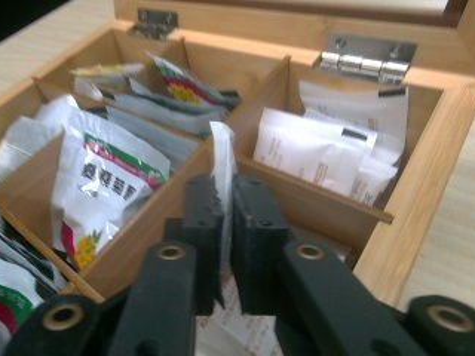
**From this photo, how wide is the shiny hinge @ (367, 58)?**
roughly 1.8 centimeters

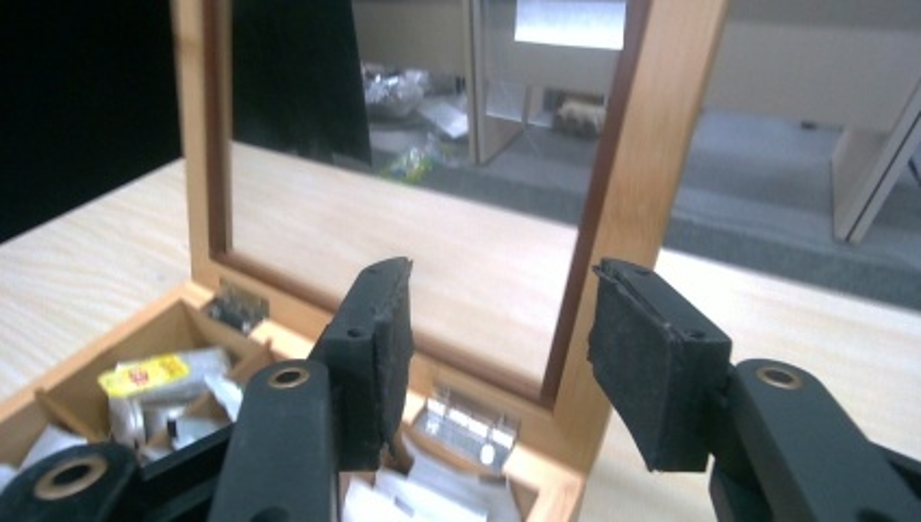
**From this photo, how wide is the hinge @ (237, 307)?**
roughly 1.7 centimeters

